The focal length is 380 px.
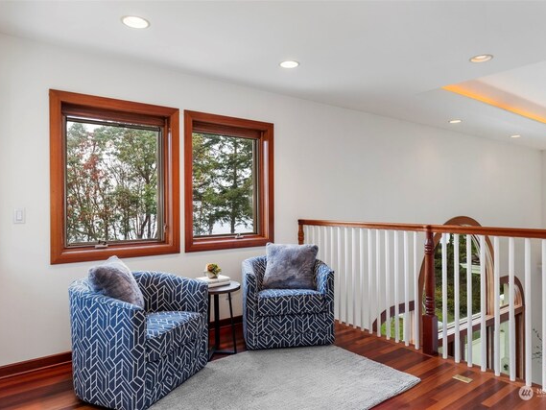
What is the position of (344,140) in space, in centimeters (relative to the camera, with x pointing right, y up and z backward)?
(91, 82, -478)

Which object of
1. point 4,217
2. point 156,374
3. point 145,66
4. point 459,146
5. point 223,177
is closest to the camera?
point 156,374

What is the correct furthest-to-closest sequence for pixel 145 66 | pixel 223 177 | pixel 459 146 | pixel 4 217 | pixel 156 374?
pixel 459 146, pixel 223 177, pixel 145 66, pixel 4 217, pixel 156 374

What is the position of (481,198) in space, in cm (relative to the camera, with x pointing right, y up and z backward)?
(377, 12, -673)

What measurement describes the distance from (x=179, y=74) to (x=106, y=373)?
2.54 metres

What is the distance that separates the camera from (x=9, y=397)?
8.03ft

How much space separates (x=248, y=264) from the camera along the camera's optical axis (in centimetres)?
343

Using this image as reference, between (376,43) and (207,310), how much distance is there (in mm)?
2384

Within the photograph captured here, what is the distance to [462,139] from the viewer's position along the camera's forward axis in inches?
248

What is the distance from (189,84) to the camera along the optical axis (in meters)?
3.58

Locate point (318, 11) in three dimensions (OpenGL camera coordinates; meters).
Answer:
(0.28, 1.21, -2.35)

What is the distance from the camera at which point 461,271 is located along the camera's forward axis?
6.70m

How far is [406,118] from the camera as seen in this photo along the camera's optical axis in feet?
17.4

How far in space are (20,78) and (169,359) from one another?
7.43 ft

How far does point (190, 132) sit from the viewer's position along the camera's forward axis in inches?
141

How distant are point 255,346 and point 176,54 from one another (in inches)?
96.7

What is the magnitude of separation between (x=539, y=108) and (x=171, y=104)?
517cm

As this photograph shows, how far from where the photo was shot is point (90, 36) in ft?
9.00

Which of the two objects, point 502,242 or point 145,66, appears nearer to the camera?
point 145,66

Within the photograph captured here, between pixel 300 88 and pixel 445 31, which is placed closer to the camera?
pixel 445 31

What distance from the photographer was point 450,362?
2.85 meters

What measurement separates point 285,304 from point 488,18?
250 centimetres

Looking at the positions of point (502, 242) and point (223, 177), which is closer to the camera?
point (223, 177)
